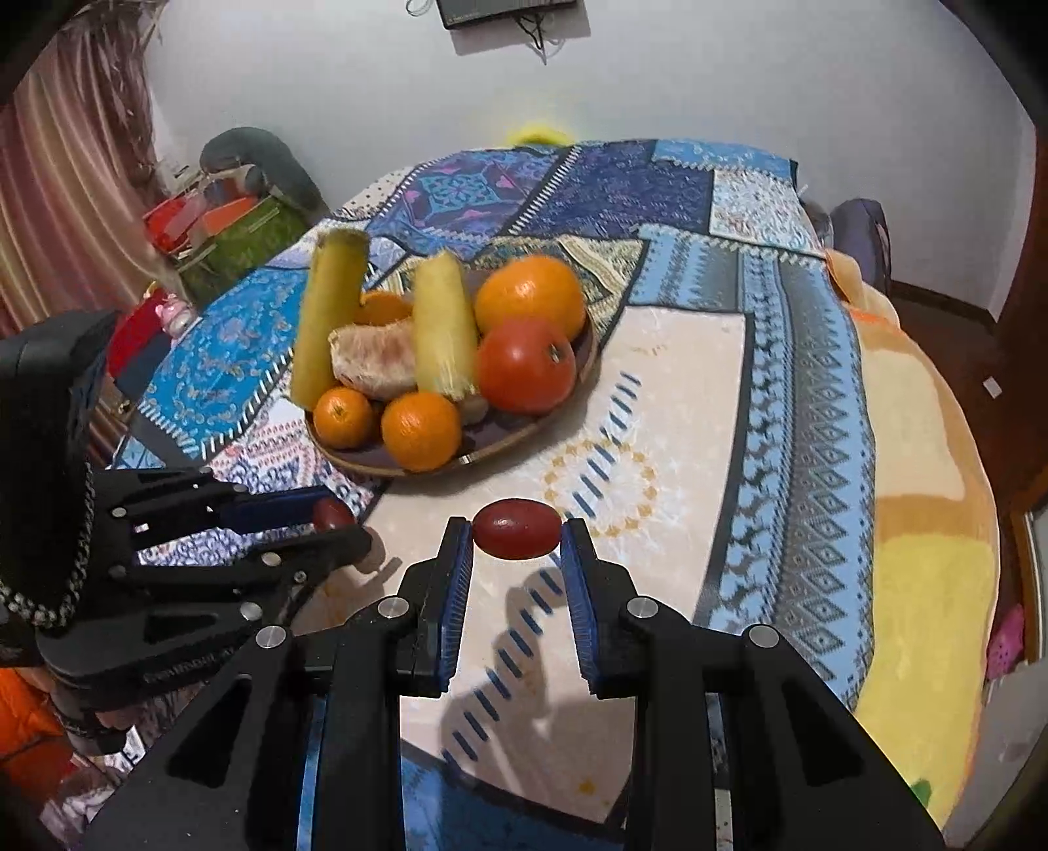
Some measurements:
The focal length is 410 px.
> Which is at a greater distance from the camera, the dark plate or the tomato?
The dark plate
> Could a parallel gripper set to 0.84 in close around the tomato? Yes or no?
No
